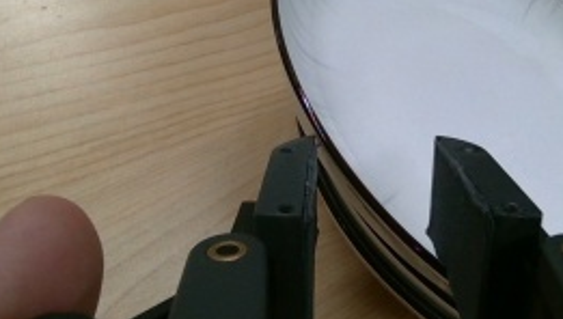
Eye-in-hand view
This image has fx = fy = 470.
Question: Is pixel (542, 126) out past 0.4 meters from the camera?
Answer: no

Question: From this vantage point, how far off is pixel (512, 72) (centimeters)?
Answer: 19.6 centimeters from the camera.

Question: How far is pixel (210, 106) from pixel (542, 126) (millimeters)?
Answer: Somewhere around 138 millimeters.

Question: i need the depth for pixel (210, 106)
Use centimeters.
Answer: I'd estimate 18.5 centimeters.

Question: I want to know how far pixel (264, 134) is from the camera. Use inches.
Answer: It's 7.1 inches away.

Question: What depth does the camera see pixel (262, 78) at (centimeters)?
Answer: 19.9 centimeters from the camera.

